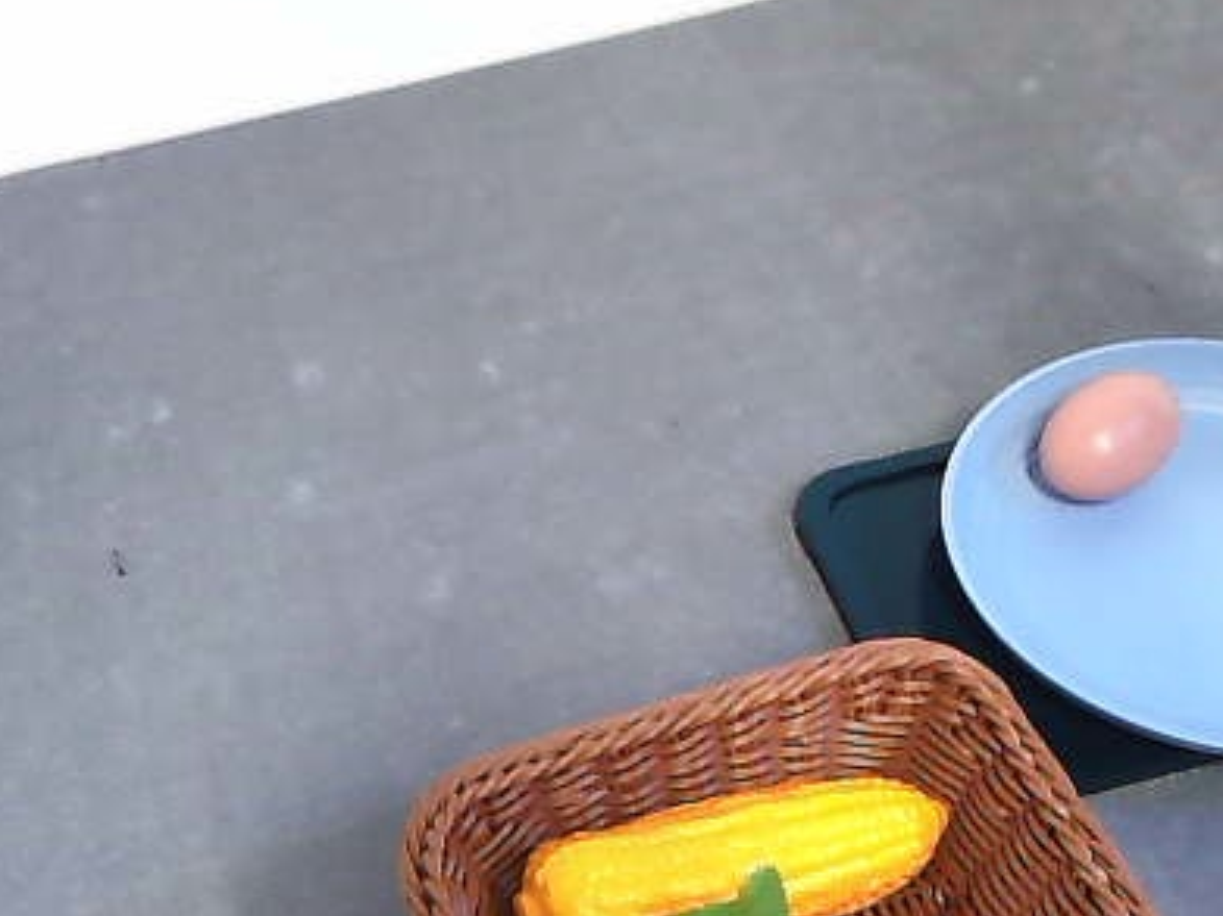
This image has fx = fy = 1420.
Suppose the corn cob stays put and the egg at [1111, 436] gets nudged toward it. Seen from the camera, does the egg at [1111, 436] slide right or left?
left
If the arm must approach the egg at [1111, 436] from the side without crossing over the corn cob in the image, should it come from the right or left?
right
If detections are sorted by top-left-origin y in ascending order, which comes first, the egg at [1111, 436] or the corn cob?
the egg
